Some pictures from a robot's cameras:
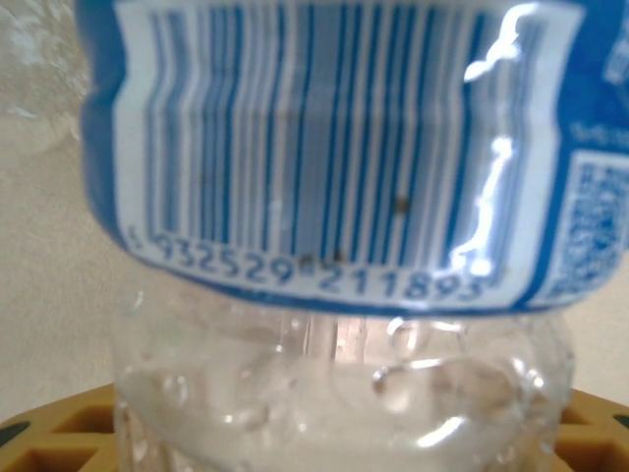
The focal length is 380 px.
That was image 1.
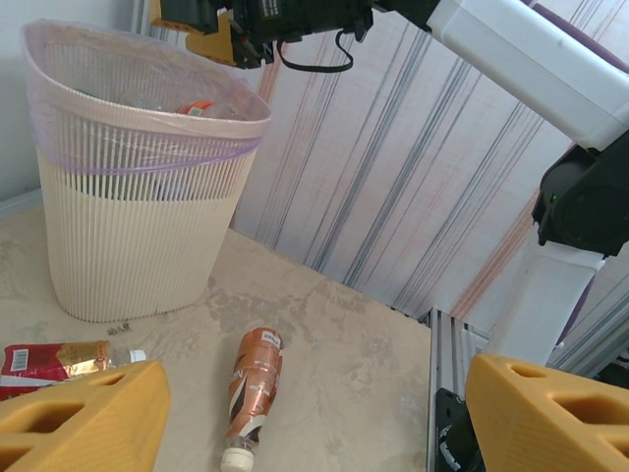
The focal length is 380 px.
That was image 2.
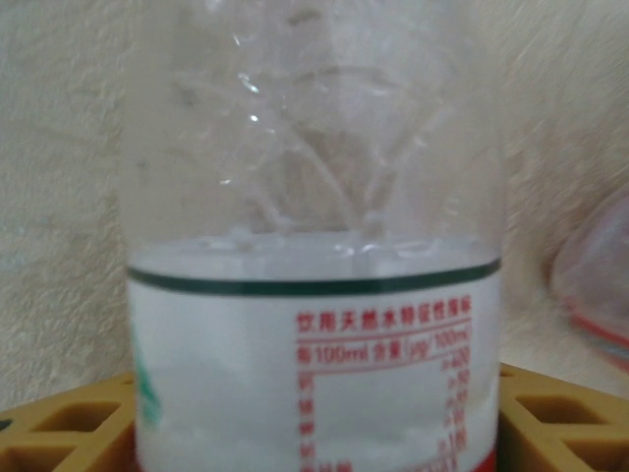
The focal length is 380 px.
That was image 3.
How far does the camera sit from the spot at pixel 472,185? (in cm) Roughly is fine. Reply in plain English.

11 centimeters or so.

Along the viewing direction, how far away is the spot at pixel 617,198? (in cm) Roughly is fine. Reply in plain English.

The depth is 11 centimeters.

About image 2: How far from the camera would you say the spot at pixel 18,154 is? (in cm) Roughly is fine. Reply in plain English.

I'd say 64 centimeters.

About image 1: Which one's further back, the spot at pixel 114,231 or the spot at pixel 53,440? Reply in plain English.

That's the spot at pixel 114,231.

